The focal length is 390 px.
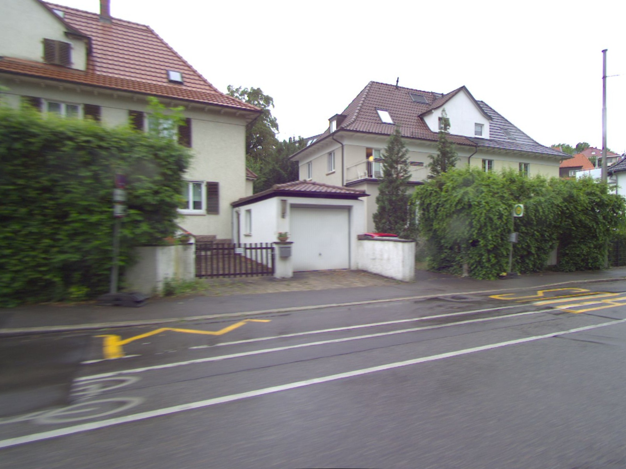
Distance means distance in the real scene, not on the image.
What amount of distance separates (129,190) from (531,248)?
44.6 feet

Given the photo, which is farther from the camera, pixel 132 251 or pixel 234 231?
pixel 234 231

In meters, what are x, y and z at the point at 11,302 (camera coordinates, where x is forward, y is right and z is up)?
(7.56, -5.58, -1.22)

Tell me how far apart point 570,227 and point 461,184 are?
585 centimetres

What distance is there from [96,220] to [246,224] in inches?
378

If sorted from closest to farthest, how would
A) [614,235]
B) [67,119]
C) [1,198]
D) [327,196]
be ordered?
[1,198], [67,119], [327,196], [614,235]

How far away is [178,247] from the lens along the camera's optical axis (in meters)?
10.8

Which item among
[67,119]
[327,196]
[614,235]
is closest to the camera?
[67,119]

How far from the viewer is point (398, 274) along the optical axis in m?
12.2

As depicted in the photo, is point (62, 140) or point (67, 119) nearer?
point (62, 140)

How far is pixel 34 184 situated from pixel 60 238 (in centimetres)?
105

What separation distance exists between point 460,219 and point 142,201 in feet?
32.8

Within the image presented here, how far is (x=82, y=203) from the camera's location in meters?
7.80

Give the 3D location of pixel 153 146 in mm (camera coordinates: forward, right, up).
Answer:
(8316, -3315, 1773)

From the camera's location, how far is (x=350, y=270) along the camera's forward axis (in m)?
13.8

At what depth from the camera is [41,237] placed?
7.72m

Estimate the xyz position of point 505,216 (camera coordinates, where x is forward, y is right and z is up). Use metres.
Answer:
(13.05, 6.74, 0.61)

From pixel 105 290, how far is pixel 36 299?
3.73ft

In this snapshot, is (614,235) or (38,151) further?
(614,235)

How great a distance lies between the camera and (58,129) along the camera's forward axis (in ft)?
24.8

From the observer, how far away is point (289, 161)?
32687 mm

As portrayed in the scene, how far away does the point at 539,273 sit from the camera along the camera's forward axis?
1351 centimetres

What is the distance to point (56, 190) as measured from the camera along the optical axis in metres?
7.68
